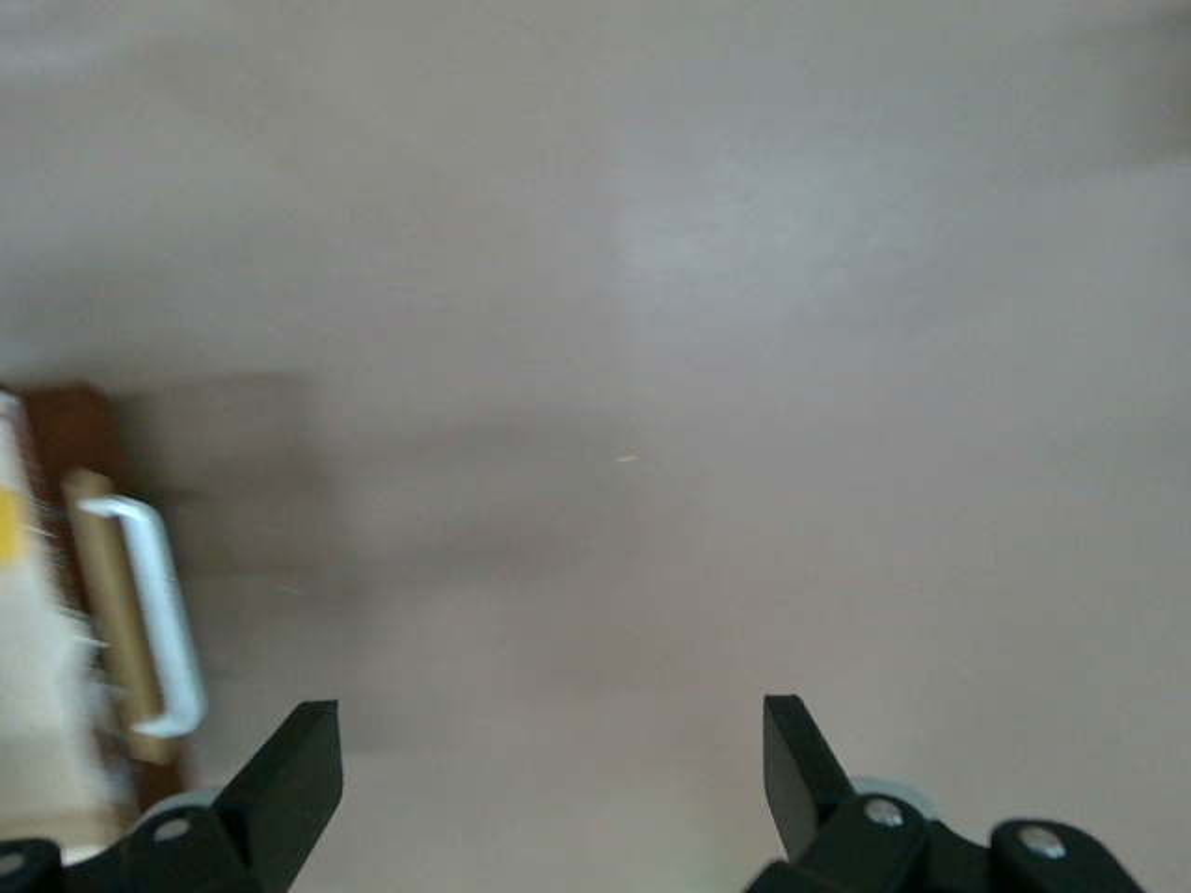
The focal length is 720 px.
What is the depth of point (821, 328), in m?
0.58
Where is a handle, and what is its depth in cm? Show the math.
Location: (162, 613)
Opposite edges: (116, 497), (176, 735)
Size in pixels = √((176 - 116)² + (735 - 497)²) = 245 px
Physical size ≈ 17.2 cm
Depth = focal length · physical size / size in pixels = 720 · 17.2 / 245 = 50.5 cm
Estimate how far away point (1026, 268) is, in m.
0.57
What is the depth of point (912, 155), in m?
0.55
